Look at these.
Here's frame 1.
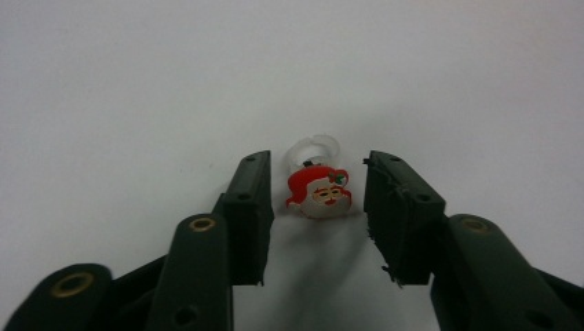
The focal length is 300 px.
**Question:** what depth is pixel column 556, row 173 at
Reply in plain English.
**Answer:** I'd say 4.6 inches.

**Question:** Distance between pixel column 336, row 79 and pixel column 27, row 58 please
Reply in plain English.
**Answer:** Estimated: 6.5 inches.

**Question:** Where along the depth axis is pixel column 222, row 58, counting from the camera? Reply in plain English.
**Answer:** Its depth is about 6.0 inches.

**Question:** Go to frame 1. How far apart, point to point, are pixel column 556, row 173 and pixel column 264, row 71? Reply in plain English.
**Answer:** Around 5.2 inches, point to point.

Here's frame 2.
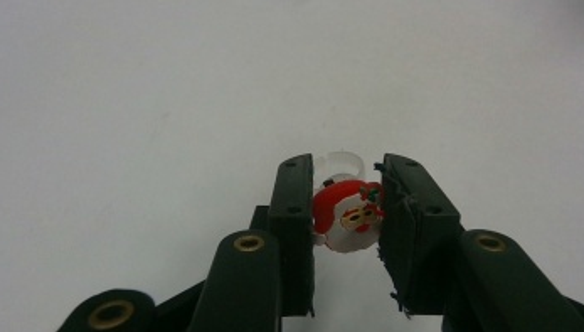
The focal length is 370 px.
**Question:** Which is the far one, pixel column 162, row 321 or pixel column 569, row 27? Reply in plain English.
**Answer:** That's pixel column 569, row 27.

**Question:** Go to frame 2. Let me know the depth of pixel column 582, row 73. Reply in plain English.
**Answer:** Estimated at 7.5 inches.

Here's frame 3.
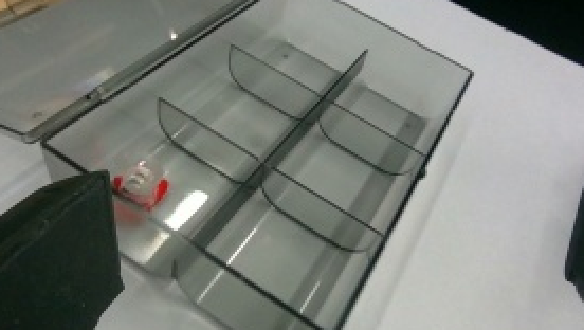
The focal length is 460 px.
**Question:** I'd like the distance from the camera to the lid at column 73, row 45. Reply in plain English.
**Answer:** It's about 10.2 inches away.

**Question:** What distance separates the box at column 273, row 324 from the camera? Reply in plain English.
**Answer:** Looks like 6.1 inches.

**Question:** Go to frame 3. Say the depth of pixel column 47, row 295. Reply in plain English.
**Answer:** Its depth is about 2.7 inches.

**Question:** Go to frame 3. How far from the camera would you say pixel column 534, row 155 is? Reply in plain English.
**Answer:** 11.5 inches or so.

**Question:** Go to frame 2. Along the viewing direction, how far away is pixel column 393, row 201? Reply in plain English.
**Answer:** Somewhere near 3.3 inches.

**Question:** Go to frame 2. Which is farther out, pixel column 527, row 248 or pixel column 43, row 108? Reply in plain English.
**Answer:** It's pixel column 43, row 108.

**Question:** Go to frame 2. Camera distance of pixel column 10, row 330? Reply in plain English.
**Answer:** 5.5 inches or so.

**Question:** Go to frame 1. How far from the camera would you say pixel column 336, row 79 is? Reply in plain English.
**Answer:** Estimated at 5.6 inches.

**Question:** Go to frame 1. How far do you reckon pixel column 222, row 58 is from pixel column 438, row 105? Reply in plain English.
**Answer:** They're about 4.2 inches apart.

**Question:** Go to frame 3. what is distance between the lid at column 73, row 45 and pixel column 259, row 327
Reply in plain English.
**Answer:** It comes to 7.6 inches.

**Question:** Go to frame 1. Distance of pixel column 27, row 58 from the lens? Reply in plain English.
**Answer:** Roughly 6.3 inches.

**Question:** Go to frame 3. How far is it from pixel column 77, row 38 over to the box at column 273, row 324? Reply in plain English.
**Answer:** That's roughly 8.0 inches.

